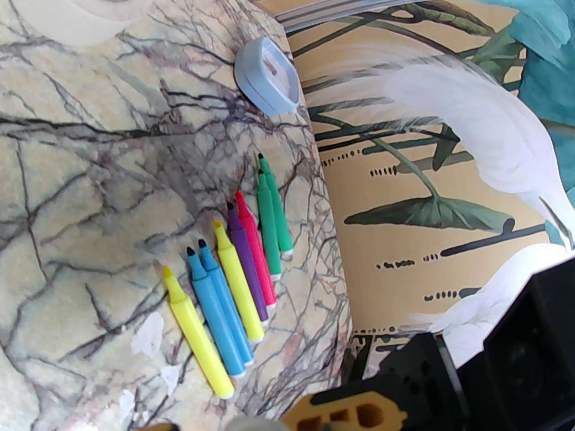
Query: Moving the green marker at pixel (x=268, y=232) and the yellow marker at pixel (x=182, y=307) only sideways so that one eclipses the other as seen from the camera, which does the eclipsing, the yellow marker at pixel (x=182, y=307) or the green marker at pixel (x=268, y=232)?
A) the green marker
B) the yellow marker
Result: B)
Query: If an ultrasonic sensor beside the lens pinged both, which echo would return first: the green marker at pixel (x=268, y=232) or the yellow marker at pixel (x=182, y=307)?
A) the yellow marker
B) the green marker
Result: A)
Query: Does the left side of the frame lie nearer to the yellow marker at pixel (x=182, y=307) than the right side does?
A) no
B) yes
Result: B)
